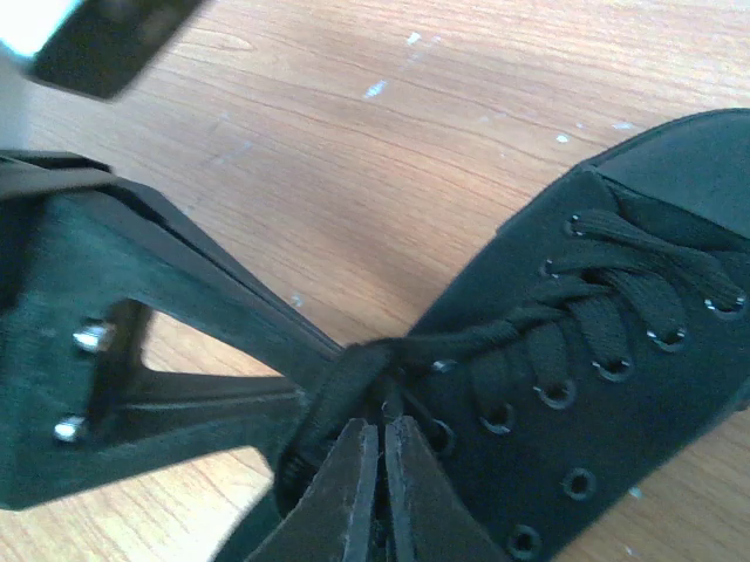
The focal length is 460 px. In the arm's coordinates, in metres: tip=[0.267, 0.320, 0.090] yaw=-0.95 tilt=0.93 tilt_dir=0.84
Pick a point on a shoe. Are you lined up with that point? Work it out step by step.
Shoe: at (584, 350)
Spot straight below the gripper: (442, 468)
Error right in the picture ≈ 0.048 m
Error up in the picture ≈ 0.028 m
Picture right, in the arm's axes = (cos(yaw), sin(yaw)) = (cos(-0.95), sin(-0.95)) = (0.582, -0.813)
Picture up, in the arm's axes = (-sin(yaw), cos(yaw)) = (0.813, 0.582)
Move = error right * picture right + error up * picture up = 0.048 * (0.582, -0.813) + 0.028 * (0.813, 0.582) = (0.051, -0.023) m
Target = tip + move = (0.267, 0.320) + (0.051, -0.023) = (0.318, 0.297) m
Distance to move = sqrt(0.051^2 + (-0.023)^2) = 0.056 m
Lined up (within 0.02 m)? 0.056 >= 0.02, so no
